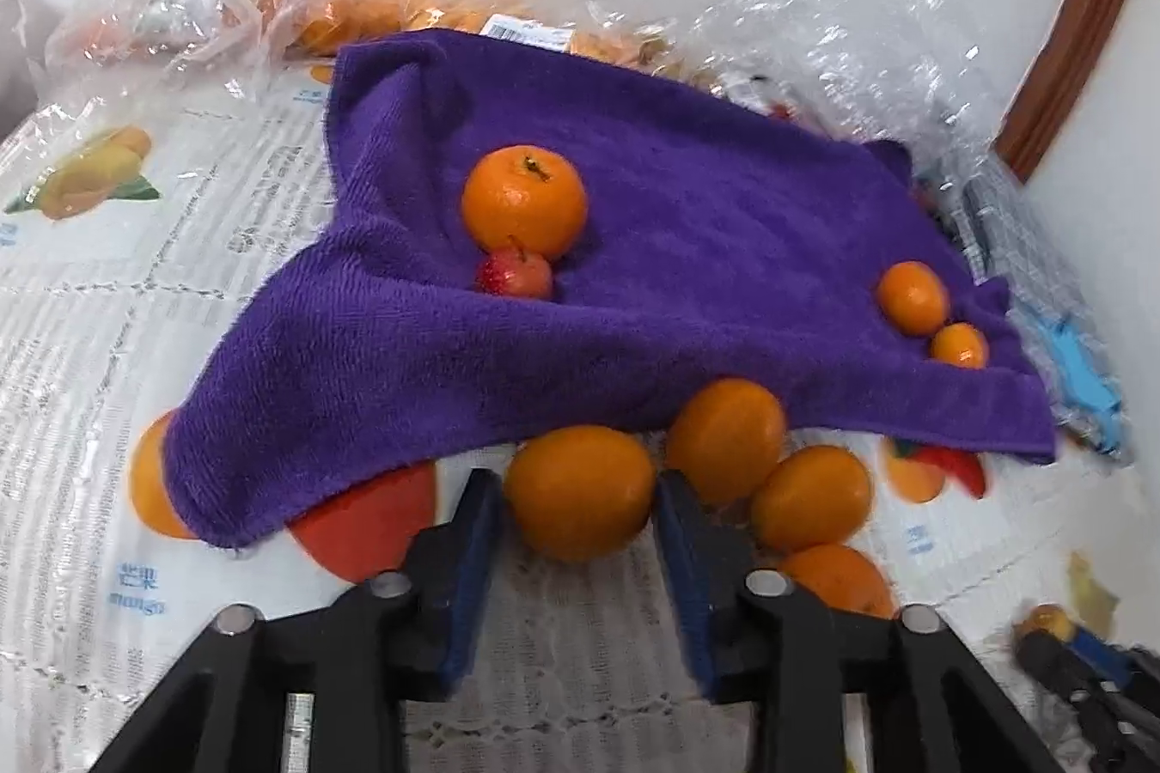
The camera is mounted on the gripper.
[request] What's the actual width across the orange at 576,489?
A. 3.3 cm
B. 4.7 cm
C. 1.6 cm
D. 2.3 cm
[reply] A
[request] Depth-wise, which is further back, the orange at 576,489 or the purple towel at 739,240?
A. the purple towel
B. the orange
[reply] A
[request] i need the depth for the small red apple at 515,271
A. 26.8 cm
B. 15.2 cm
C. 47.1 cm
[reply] B
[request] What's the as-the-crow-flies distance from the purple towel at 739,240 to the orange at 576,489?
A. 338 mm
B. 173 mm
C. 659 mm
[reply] B
